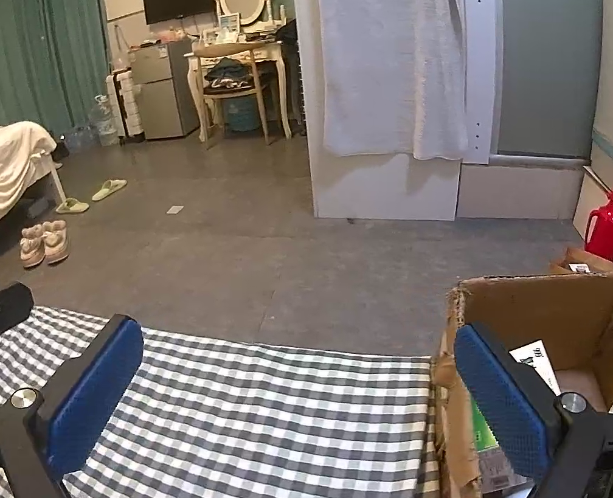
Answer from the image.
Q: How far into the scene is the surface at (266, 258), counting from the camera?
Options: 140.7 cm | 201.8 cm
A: 140.7 cm
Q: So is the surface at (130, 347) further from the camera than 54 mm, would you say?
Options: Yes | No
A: Yes
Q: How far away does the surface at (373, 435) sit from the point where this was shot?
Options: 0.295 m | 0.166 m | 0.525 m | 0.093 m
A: 0.295 m
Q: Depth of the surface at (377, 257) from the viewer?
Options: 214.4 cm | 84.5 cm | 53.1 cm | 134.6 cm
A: 134.6 cm
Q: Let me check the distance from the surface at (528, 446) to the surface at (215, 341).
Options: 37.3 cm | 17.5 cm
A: 37.3 cm
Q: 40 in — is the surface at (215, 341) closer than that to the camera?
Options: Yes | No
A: Yes
